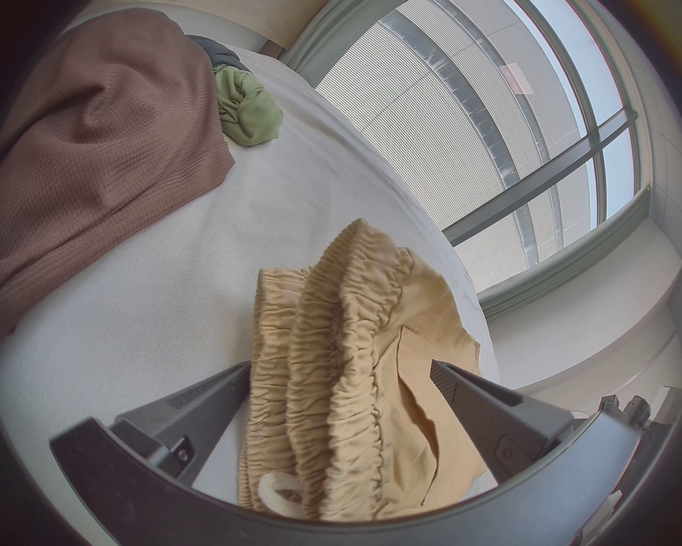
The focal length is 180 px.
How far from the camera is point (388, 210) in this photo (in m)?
0.351

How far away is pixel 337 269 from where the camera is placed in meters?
0.072

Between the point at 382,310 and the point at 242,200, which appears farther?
the point at 242,200

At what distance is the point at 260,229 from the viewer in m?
0.126

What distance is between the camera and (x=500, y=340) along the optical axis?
140.9 centimetres

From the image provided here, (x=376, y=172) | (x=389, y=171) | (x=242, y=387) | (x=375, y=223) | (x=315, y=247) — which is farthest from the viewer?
(x=389, y=171)

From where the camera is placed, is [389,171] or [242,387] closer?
[242,387]

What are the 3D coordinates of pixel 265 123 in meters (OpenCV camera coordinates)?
(-0.077, -0.154, 0.148)

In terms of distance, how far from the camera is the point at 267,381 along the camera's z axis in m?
0.065

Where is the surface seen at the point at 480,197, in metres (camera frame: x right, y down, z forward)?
(1.009, -0.553, 1.074)

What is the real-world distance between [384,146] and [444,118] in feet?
1.336

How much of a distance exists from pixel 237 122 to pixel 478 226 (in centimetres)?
147.1

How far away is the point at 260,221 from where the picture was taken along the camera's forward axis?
12.8cm

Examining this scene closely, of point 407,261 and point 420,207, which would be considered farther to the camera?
point 420,207

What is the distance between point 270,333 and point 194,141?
0.145 m

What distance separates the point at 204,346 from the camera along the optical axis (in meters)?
0.070

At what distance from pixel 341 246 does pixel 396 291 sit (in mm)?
30

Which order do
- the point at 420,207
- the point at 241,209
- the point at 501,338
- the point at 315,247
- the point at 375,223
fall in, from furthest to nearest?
the point at 501,338 → the point at 420,207 → the point at 375,223 → the point at 315,247 → the point at 241,209

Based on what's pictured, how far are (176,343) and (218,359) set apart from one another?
0.021 m

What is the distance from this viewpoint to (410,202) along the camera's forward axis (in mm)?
693

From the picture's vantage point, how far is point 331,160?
0.913ft

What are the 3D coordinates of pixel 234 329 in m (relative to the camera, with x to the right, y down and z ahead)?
(-0.055, 0.028, 0.085)

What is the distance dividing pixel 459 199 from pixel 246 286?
4.822 feet
